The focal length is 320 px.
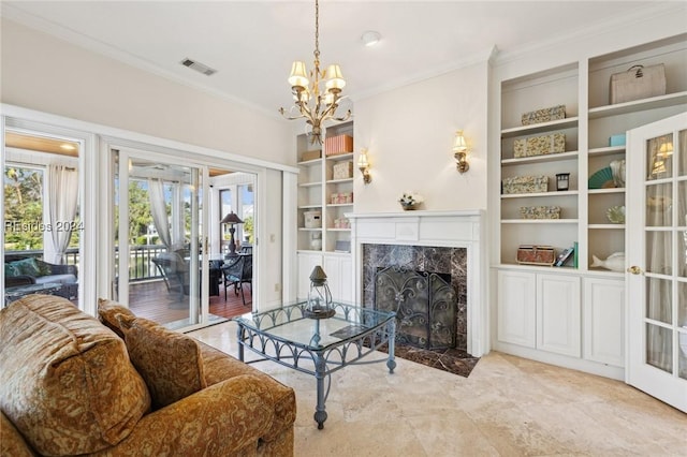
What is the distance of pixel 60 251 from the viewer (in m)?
2.82

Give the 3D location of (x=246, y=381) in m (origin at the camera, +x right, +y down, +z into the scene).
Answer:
(-0.39, 0.62, 1.30)

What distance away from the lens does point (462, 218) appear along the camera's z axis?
3.17 m

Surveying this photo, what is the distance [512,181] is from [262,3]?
2704 millimetres

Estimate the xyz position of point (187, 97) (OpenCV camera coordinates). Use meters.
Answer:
(-1.78, -1.50, 3.67)

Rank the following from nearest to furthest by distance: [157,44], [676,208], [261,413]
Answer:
1. [261,413]
2. [676,208]
3. [157,44]

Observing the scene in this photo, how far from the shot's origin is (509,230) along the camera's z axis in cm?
339

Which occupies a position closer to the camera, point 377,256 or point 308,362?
point 308,362

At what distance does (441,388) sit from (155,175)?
3512 millimetres

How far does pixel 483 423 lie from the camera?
2.05 meters

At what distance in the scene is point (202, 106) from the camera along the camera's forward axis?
3814mm

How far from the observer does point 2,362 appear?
1.11 meters

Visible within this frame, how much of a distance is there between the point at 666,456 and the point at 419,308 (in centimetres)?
198

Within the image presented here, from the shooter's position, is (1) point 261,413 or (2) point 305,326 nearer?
(1) point 261,413

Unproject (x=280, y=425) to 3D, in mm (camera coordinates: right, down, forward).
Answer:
(-257, 807, 1316)

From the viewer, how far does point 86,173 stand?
293cm

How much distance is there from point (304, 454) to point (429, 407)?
36.6 inches

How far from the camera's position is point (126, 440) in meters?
0.97

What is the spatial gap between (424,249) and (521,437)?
1.84 metres

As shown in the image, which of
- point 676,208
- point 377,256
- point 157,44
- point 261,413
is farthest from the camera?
point 377,256

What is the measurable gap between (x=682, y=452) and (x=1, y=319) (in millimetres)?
3520

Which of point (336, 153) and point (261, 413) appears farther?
point (336, 153)

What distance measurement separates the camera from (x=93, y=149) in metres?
2.94
